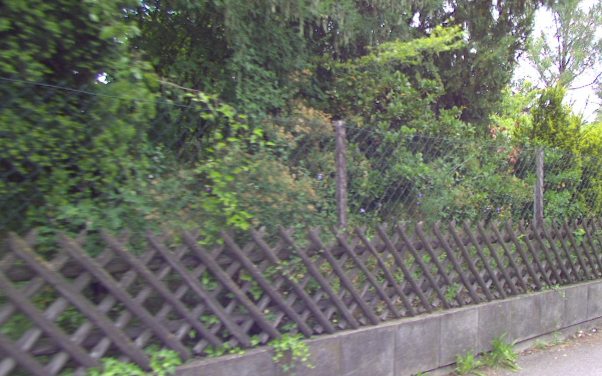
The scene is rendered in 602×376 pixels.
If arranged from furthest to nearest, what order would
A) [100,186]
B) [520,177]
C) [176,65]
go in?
[520,177], [176,65], [100,186]

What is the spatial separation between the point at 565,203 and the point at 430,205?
3.02 m

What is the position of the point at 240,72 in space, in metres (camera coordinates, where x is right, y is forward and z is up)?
(-0.48, 4.33, 0.89)

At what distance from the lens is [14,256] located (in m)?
2.76

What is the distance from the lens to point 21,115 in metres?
2.79

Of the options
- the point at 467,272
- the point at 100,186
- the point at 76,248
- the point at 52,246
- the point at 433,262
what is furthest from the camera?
the point at 467,272

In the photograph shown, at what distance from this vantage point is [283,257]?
3.13 metres

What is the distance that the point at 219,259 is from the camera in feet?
9.58

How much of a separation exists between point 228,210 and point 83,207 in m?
0.78

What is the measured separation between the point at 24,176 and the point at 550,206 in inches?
202

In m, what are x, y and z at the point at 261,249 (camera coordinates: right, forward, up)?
(-0.22, 3.07, -0.35)

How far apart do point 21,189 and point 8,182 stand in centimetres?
17

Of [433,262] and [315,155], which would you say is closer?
[433,262]

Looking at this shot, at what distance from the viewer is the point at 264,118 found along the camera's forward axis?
4249 mm

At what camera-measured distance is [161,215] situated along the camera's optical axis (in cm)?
316

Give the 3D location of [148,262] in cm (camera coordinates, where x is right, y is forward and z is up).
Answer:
(-75, 264, -36)

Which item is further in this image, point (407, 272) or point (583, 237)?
point (583, 237)

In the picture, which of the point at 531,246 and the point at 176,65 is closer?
the point at 176,65

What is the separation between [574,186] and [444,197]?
7.88 feet

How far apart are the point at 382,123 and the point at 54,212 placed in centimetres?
331

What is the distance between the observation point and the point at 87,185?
3018mm

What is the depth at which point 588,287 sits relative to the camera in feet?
17.4

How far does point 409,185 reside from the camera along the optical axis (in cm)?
476
